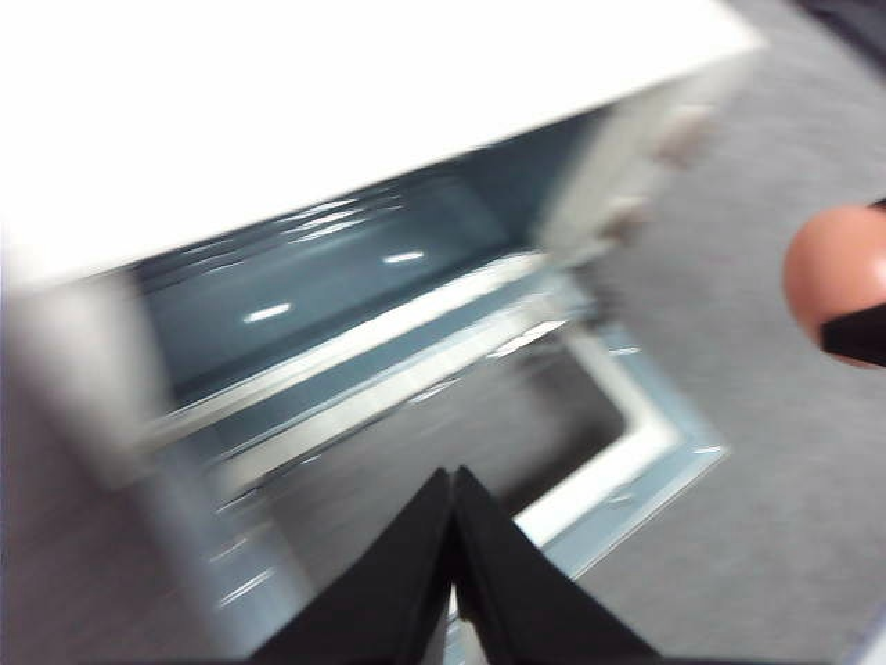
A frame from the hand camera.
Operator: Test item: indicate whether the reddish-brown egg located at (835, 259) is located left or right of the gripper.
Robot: Right.
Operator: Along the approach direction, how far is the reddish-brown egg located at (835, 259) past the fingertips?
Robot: 0.100 meters.
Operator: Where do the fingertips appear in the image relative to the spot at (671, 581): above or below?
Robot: Above.
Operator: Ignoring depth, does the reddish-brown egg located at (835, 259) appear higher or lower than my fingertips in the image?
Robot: Higher.
